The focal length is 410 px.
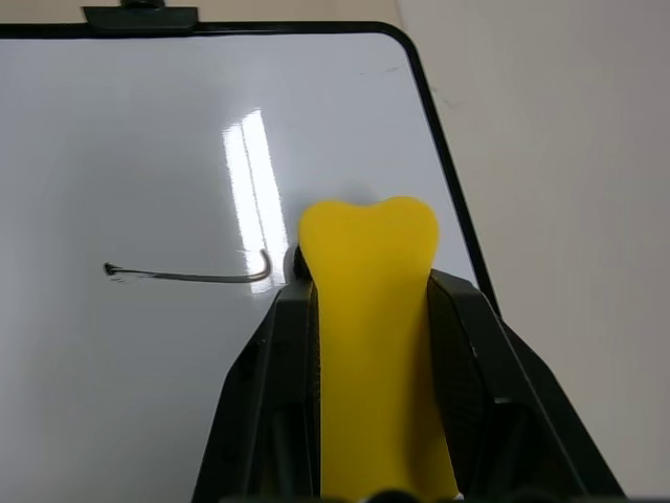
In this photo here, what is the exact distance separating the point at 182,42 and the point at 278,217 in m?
0.065

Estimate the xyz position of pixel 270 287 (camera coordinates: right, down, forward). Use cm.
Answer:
(-1.7, 1.0, 11.7)

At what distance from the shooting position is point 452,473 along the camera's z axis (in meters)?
0.079

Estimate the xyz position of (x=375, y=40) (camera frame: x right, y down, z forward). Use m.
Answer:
(0.016, -0.071, 0.139)

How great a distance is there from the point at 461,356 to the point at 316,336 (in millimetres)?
26

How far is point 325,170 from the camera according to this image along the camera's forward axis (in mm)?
127

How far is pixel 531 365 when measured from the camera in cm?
6.6

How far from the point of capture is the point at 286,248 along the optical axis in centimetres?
12.0

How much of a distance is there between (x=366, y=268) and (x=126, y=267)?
0.065 metres

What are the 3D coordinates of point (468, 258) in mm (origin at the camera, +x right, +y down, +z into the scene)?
(42, 2, 126)

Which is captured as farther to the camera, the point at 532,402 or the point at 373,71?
the point at 373,71

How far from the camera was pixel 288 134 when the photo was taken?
0.418 feet

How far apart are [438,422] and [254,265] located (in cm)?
6.3

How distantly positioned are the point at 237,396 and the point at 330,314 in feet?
0.103

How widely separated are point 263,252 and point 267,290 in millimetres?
11

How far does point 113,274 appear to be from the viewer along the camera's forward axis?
0.110 m

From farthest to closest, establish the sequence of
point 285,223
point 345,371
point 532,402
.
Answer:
point 285,223 → point 345,371 → point 532,402

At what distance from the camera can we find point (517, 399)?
61 mm

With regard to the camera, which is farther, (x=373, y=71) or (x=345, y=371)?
(x=373, y=71)

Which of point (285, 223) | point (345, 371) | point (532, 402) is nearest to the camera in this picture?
point (532, 402)

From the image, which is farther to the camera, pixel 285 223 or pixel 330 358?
pixel 285 223

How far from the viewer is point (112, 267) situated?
0.361ft

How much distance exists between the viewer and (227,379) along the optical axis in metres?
0.066
